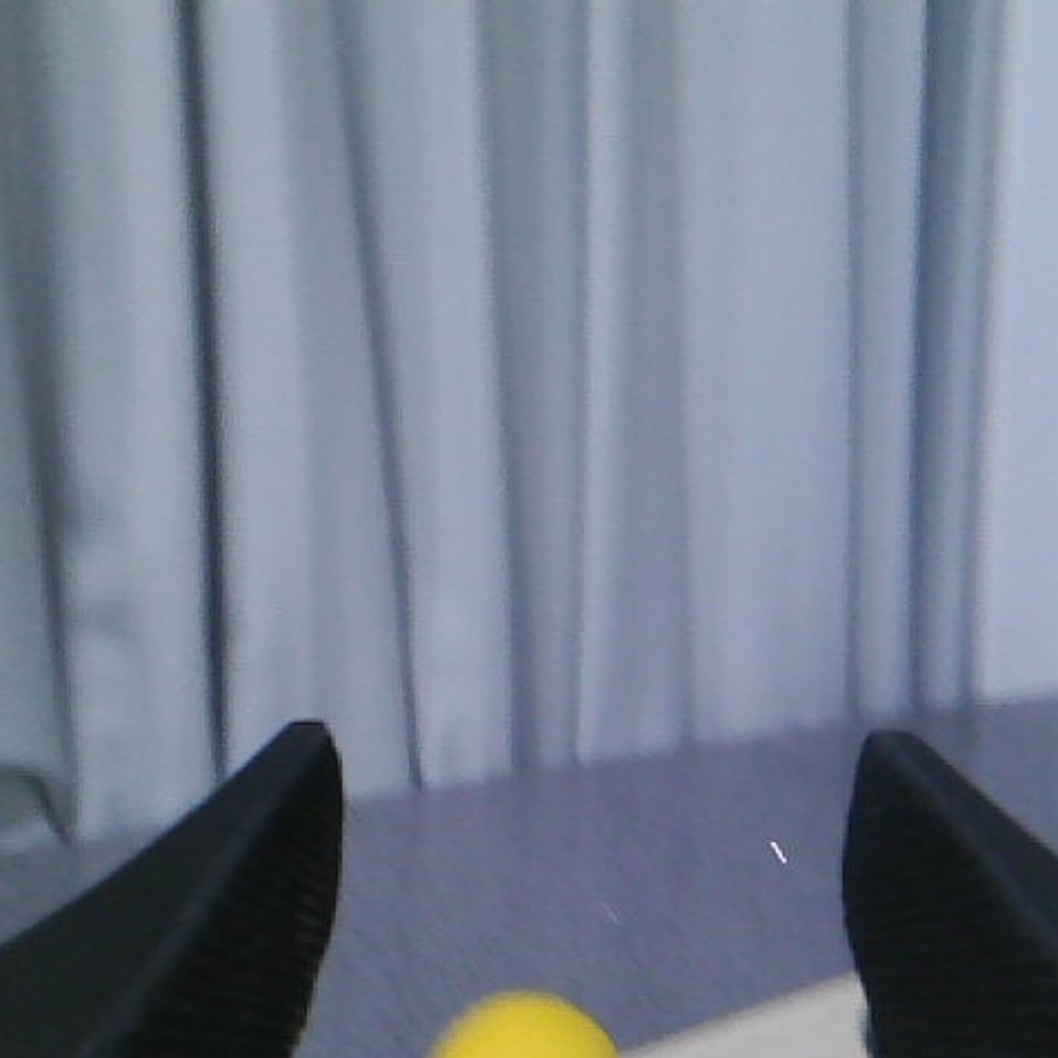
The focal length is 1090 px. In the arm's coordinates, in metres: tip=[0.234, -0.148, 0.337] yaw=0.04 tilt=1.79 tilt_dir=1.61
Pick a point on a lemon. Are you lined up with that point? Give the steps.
Lemon: pixel (510, 1027)
Where the gripper would land if lowered straight down: below the picture
Gap right in the picture ≈ -0.011 m
Gap up in the picture ≈ 0.191 m
Picture right, in the arm's axes = (cos(yaw), sin(yaw)) = (cos(0.04), sin(0.04)) = (0.999, 0.040)
Picture up, in the arm's axes = (-sin(yaw), cos(yaw)) = (-0.040, 0.999)
Move = gap right * picture right + gap up * picture up = -0.011 * (0.999, 0.040) + 0.191 * (-0.040, 0.999) = (-0.019, 0.190) m
New position = tip + move = (0.234, -0.148) + (-0.019, 0.190) = (0.215, 0.042) m
Distance to move = sqrt((-0.019)^2 + 0.190^2) = 0.191 m
Lined up (within 0.02 m)? 0.191 >= 0.02, so no
